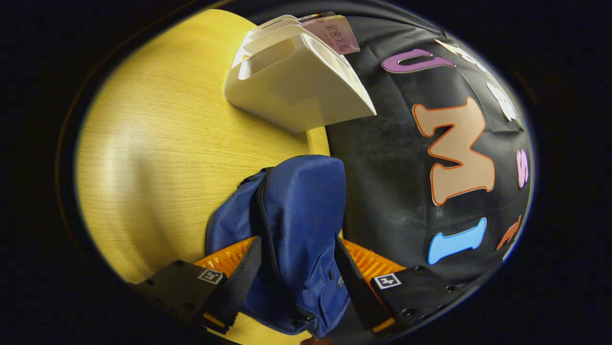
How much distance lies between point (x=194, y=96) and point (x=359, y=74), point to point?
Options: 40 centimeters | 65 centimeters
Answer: 65 centimeters
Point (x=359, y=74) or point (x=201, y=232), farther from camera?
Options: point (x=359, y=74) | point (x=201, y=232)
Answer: point (x=359, y=74)
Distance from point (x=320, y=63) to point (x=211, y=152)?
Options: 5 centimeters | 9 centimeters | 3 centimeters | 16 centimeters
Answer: 16 centimeters
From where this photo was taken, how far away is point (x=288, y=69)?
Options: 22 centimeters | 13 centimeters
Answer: 13 centimeters
